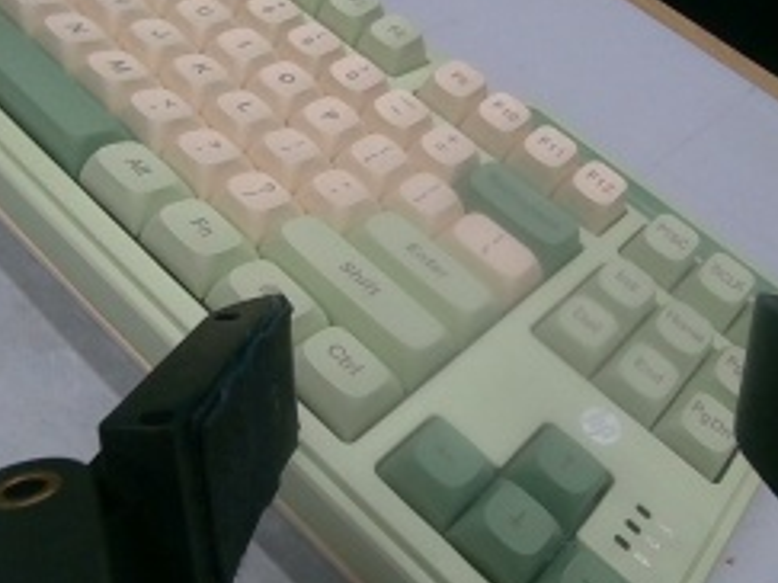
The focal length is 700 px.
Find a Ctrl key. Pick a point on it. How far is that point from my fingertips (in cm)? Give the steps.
Where the fingertips would meet: at (517, 360), depth ≈ 11.2 cm
Ctrl key: at (347, 389), depth ≈ 14.3 cm
Forward = object depth − fingertip depth = 14.3 − 11.2 = 3.1 cm
Right of the fingertips ≈ -3.3 cm
Down from the fingertips ≈ 0.8 cm
Distance = √(forward² + right² + down²) = √(3.1² + (-3.3)² + 0.8²) = 4.6 cm
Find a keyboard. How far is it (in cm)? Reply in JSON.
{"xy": [212, 120], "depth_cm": 18.7}
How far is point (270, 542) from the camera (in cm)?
14.7
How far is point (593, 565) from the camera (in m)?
0.136
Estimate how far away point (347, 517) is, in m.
0.136
